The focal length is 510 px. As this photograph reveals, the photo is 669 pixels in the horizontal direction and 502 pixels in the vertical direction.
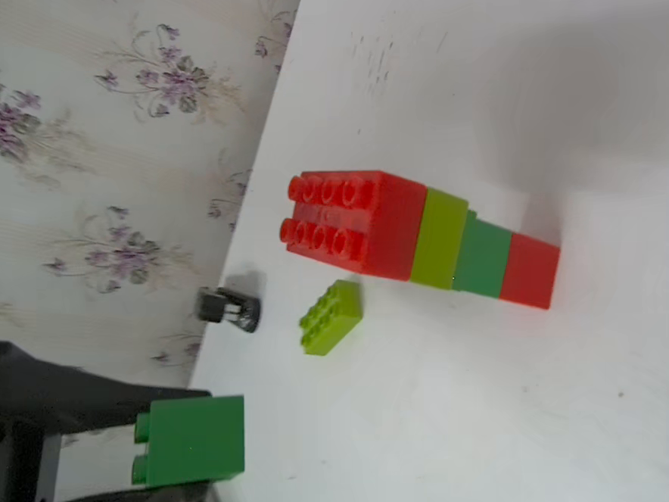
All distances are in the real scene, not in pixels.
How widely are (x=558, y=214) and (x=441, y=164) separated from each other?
0.115 m

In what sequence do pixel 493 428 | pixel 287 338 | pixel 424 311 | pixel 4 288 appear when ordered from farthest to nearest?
pixel 4 288 → pixel 287 338 → pixel 424 311 → pixel 493 428

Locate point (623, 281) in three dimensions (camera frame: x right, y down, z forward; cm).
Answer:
(13.7, 1.4, 22.1)

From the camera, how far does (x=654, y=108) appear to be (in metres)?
0.222

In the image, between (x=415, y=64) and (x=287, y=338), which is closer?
(x=415, y=64)

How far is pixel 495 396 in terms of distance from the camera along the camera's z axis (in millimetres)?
276

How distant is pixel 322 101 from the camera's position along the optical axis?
568 mm

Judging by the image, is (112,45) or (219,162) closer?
(112,45)

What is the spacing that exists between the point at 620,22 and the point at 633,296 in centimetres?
14.0

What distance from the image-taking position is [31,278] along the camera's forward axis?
738mm

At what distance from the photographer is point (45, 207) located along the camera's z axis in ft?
2.370

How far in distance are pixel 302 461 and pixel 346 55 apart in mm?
372

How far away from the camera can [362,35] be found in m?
0.515

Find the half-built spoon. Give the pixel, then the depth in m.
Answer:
(421, 241), 0.180 m

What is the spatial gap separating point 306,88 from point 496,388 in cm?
44.0

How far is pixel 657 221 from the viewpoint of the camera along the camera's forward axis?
211 mm

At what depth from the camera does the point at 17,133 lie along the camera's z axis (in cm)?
69.3

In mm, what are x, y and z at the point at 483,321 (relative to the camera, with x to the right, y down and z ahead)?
(91, 39, 294)
